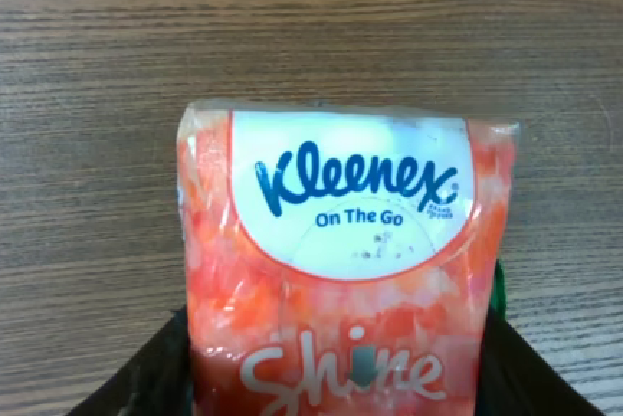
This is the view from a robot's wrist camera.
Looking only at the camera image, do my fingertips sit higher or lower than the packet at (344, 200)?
Lower.
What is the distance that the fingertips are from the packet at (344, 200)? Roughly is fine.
39 mm.
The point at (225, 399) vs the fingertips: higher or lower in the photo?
Lower.
